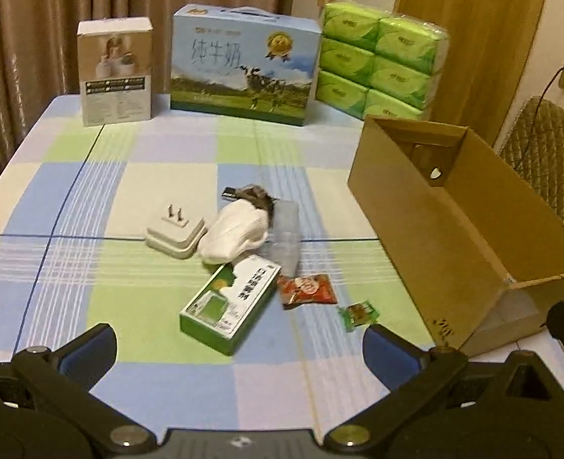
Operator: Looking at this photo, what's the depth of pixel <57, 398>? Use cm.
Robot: 6.4 centimeters
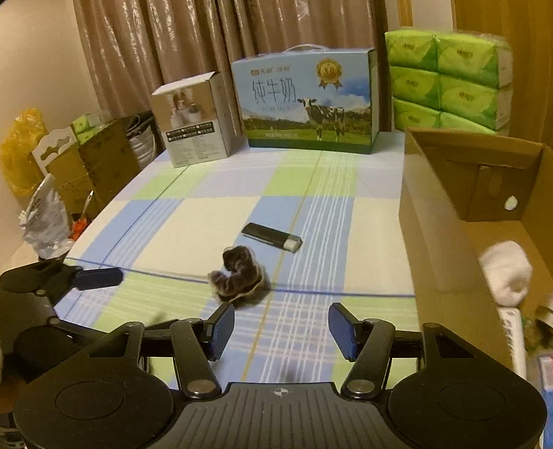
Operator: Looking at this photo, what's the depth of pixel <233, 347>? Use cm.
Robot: 23.7 centimeters
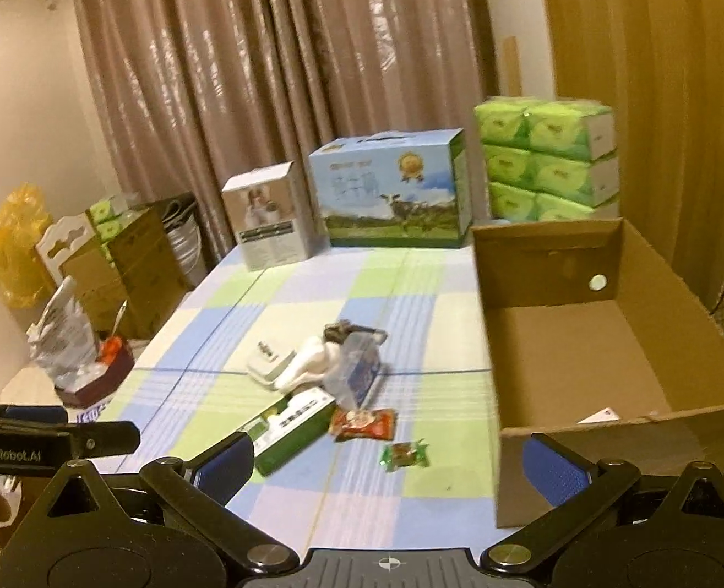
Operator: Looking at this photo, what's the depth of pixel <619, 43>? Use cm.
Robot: 56.6 centimeters
